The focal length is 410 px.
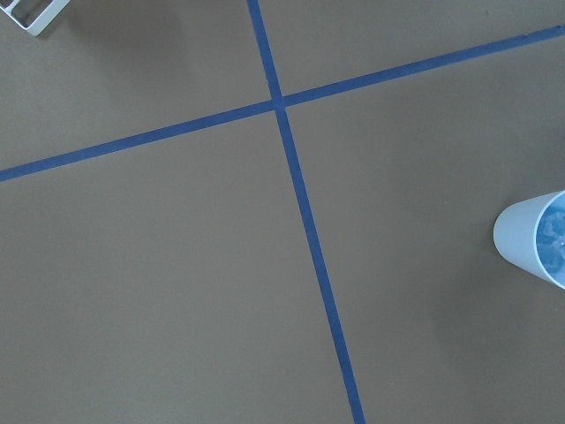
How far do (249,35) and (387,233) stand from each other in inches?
8.73

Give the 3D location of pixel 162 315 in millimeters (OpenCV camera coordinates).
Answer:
(-111, 93, 379)

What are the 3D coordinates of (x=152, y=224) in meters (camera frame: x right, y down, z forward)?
(-0.121, 0.010, 0.379)

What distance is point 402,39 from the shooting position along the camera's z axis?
0.375m

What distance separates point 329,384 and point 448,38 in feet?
1.096

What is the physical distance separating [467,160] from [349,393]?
0.782 ft

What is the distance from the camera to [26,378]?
38.1 centimetres

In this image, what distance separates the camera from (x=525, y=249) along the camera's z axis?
0.308 meters

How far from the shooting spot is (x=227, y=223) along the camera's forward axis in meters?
0.378

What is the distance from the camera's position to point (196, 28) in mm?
379

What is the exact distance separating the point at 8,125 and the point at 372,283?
14.54 inches

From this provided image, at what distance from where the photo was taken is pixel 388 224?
375 millimetres

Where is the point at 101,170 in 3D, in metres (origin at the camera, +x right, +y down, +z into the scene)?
(-0.168, -0.040, 0.380)

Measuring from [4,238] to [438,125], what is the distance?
1.359ft

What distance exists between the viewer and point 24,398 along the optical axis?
0.381m

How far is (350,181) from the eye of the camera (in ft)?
1.232

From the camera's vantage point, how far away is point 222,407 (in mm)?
377

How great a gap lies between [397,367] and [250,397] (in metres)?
0.138
